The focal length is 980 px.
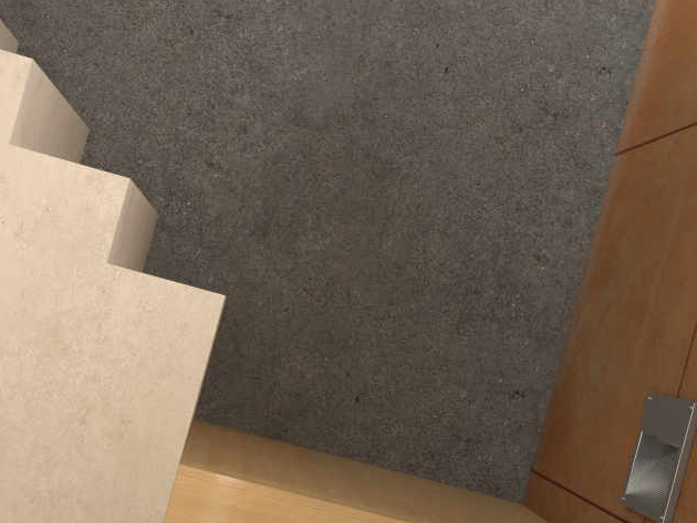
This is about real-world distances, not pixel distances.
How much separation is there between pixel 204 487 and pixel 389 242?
111cm

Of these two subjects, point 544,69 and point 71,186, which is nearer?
point 71,186

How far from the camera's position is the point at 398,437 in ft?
9.37

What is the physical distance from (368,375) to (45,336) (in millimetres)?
1123

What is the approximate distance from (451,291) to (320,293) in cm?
39

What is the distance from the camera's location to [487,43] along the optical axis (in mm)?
2938

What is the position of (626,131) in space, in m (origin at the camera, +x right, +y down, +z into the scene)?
(0.82, -0.38, 2.93)

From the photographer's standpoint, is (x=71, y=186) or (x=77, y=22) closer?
(x=71, y=186)

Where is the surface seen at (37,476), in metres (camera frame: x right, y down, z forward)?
(-0.63, 0.44, 1.96)

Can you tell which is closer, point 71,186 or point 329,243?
point 71,186

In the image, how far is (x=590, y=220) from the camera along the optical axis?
2.95 m

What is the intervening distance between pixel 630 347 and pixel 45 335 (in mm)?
1403

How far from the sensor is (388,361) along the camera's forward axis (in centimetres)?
286

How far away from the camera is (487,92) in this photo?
9.62 feet

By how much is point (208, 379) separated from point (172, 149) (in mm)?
667

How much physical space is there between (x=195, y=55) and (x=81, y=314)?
1104 millimetres

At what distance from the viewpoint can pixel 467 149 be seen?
2918 mm

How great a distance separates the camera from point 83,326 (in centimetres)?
198

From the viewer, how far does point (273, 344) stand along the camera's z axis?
9.27 feet

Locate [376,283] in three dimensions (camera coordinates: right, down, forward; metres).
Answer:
(0.08, 0.07, 2.87)

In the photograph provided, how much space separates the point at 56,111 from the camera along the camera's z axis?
233cm
